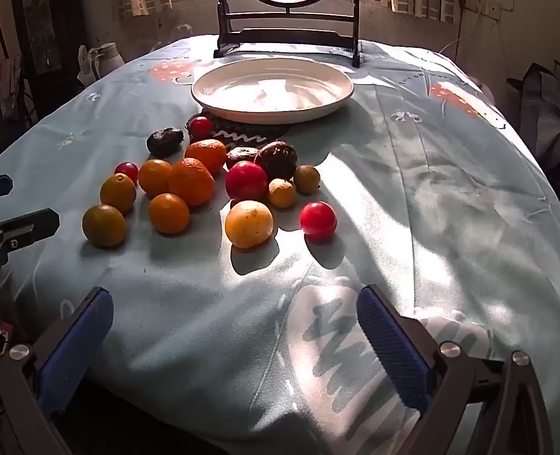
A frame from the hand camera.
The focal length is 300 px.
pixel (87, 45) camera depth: 125 cm.
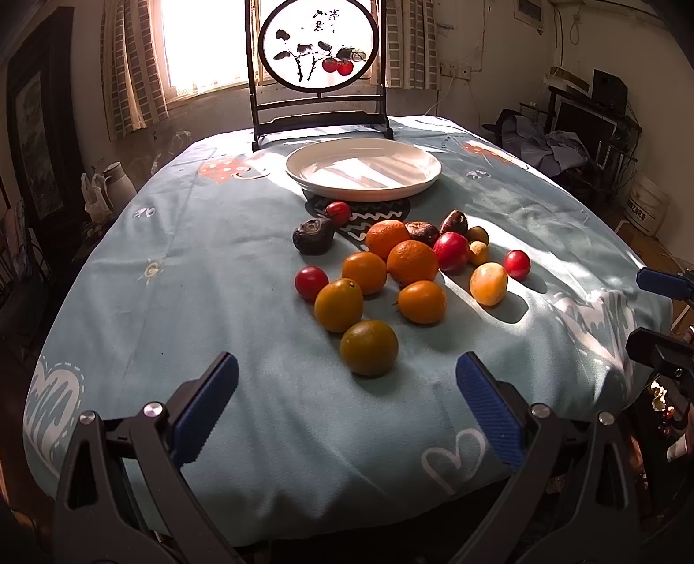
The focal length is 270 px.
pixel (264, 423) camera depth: 15 cm.
